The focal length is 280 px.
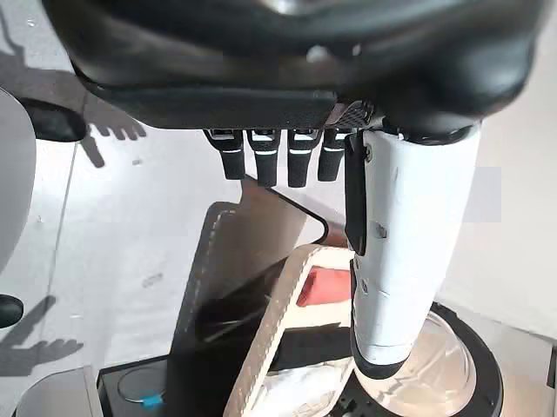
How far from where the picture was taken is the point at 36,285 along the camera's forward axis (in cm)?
58.6

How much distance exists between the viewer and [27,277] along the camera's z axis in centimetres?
57.5
